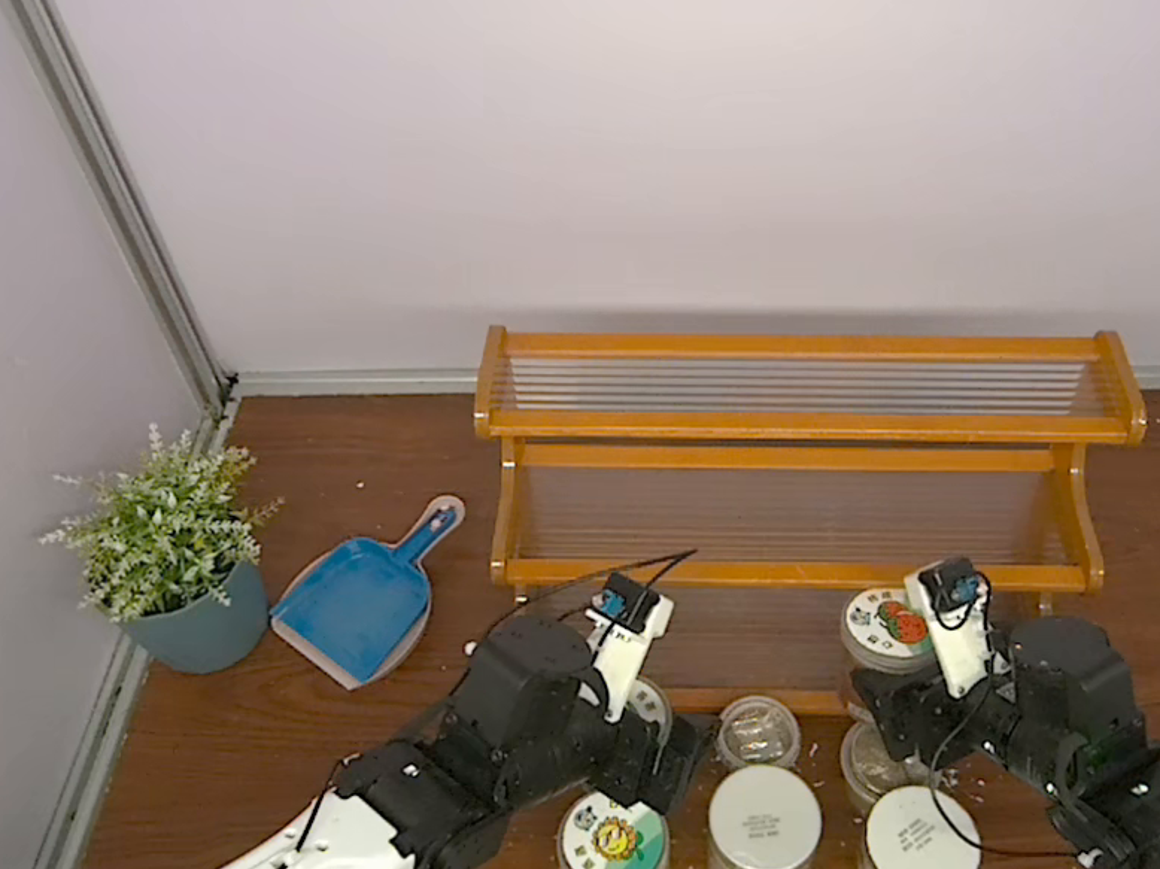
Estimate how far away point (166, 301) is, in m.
1.153
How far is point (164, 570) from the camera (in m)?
0.910
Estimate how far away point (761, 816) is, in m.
0.807
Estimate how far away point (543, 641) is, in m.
0.646
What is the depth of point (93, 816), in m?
0.935
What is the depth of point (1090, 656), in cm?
64.7
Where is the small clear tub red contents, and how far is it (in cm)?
(753, 729), 89.4 cm
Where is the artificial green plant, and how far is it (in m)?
(164, 531), 0.890 m
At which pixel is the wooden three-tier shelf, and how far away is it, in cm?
(737, 470), 97.4 cm
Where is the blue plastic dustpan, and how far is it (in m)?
(357, 607), 1.048 m
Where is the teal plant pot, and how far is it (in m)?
(216, 634), 0.915 m
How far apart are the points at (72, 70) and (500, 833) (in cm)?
79.0
